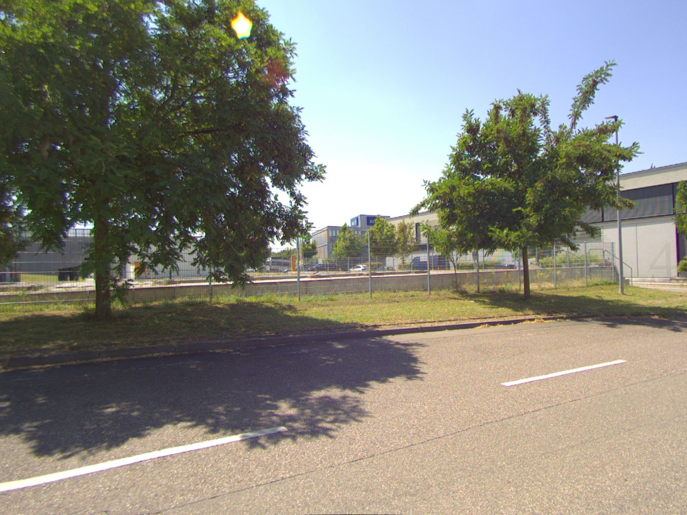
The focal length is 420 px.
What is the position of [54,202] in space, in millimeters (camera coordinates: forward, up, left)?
(5593, 687, 3752)

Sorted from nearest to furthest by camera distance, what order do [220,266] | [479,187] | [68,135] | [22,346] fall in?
[68,135] < [22,346] < [220,266] < [479,187]

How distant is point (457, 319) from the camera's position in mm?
10496

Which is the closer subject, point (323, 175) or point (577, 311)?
point (323, 175)

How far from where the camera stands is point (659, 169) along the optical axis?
35.4 metres

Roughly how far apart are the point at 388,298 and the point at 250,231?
579 cm

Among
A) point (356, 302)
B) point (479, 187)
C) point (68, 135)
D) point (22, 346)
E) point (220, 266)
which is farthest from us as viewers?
point (479, 187)

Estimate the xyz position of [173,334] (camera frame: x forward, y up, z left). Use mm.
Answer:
(7794, -1358, 3108)

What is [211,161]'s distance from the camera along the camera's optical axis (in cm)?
716

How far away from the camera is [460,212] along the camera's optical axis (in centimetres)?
1630

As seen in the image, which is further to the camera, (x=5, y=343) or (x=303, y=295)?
(x=303, y=295)

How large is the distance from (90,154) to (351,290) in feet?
33.1

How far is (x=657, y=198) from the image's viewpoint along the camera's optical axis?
35484 mm

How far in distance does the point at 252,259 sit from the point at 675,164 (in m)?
39.4

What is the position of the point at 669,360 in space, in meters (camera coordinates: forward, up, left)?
(6.88, -1.65, -5.42)

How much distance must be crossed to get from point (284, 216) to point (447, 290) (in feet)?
27.8

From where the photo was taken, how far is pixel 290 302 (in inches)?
480

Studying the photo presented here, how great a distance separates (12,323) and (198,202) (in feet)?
15.9

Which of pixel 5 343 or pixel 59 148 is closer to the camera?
pixel 59 148

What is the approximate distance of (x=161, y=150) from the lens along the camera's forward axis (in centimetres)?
707

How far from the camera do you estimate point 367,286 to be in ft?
44.2

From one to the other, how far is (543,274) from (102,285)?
1923 cm

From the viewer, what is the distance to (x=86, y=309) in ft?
32.1
